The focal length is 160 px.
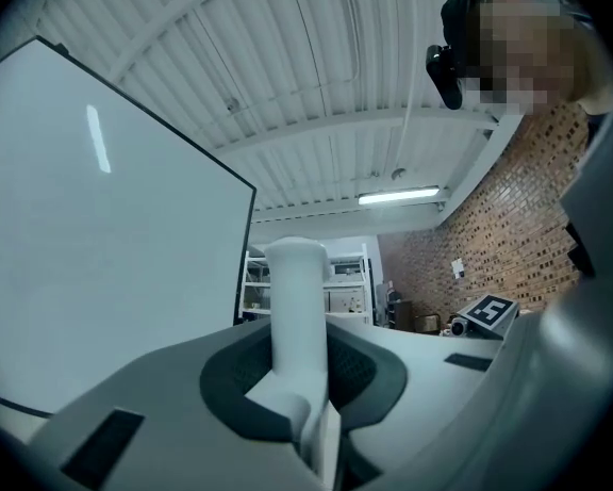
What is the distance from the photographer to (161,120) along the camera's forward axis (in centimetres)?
31.5

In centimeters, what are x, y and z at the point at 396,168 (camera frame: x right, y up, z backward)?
(117.1, 95.6, -178.4)

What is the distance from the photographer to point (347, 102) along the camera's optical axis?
3.950ft

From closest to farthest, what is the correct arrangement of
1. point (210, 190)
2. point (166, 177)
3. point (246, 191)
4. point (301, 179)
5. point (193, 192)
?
point (166, 177)
point (193, 192)
point (210, 190)
point (246, 191)
point (301, 179)

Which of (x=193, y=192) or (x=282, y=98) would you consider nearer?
(x=193, y=192)

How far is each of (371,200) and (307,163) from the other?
103.0cm

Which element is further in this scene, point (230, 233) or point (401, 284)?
point (401, 284)

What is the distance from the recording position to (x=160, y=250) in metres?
0.338

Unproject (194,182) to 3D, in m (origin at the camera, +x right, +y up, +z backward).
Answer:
(-0.379, 0.206, -0.444)

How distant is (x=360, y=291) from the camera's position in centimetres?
261.9

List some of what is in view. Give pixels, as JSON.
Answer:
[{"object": "white grip", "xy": [296, 293]}]

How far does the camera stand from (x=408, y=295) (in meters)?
4.683

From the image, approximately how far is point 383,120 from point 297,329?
1818 mm

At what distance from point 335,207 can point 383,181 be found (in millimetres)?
926

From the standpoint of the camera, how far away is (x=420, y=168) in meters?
1.987

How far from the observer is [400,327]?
368.7cm

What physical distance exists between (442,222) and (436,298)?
168.3 centimetres

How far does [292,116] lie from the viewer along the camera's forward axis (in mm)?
1358
